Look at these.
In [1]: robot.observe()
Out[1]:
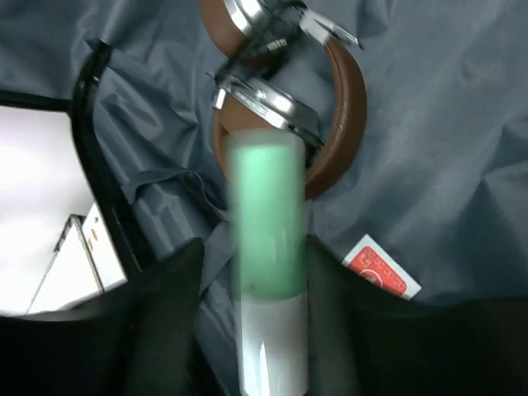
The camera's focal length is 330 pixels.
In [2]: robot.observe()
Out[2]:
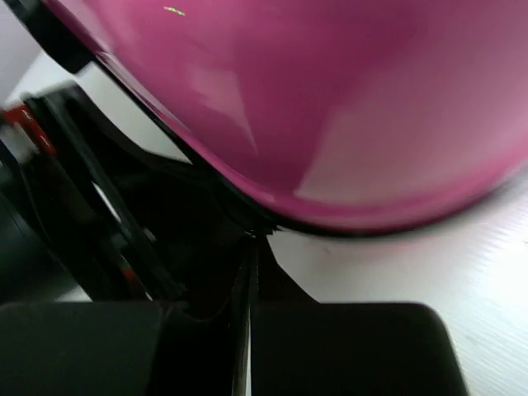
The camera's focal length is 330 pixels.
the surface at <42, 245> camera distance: 11.0 centimetres
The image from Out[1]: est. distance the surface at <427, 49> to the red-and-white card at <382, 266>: 14.9 centimetres
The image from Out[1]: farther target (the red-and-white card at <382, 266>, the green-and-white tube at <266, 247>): The red-and-white card
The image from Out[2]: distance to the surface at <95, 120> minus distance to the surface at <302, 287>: -11.7 centimetres
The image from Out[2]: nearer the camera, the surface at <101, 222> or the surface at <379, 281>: The surface at <101, 222>
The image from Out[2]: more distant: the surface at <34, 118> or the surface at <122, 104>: The surface at <122, 104>
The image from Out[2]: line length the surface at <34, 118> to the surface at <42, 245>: 4.2 centimetres
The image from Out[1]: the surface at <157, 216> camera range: 26.3 centimetres
